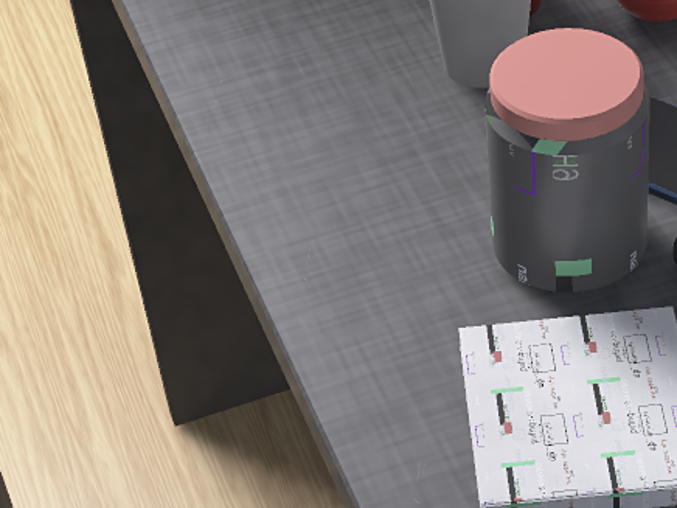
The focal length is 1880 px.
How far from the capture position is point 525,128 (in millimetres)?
975

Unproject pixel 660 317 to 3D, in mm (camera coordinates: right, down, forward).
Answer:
(173, 34, 1008)

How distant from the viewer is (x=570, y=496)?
3.037 feet

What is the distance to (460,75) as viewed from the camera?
1188mm

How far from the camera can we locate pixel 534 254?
3.376ft

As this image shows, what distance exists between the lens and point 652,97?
1166 millimetres

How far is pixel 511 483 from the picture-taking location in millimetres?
935

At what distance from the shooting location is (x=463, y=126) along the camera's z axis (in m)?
1.16

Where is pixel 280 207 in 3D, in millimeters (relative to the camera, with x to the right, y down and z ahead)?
(-35, -28, 1126)

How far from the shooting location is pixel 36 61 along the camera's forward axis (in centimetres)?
237.5

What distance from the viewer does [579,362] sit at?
990 millimetres

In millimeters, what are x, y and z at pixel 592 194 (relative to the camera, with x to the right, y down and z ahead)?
(134, -31, 993)
